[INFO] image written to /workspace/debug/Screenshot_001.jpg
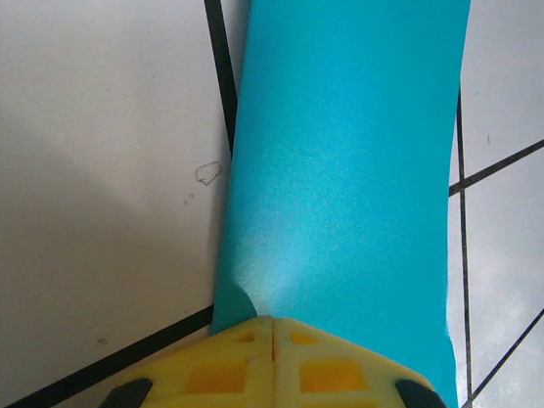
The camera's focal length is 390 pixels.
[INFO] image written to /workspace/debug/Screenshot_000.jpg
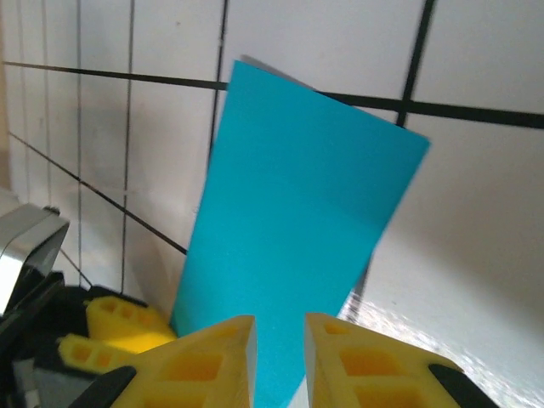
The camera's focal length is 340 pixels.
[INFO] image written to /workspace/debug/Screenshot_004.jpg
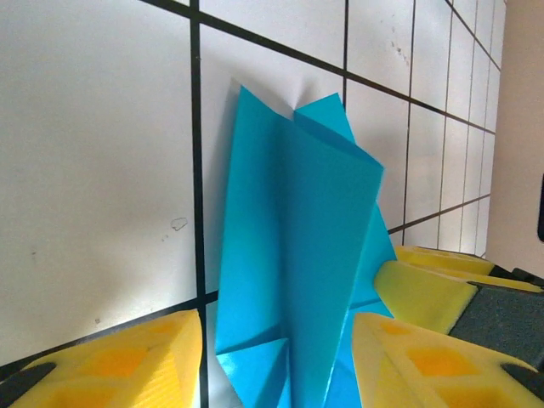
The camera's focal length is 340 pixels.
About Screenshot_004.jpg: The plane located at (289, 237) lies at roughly 138 mm from the camera.
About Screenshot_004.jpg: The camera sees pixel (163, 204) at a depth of 110 mm.
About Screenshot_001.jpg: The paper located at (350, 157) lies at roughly 106 mm from the camera.
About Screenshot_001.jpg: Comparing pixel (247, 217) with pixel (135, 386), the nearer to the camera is pixel (135, 386).
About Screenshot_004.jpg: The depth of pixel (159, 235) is 110 mm.
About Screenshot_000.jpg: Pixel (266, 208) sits 159 mm from the camera.
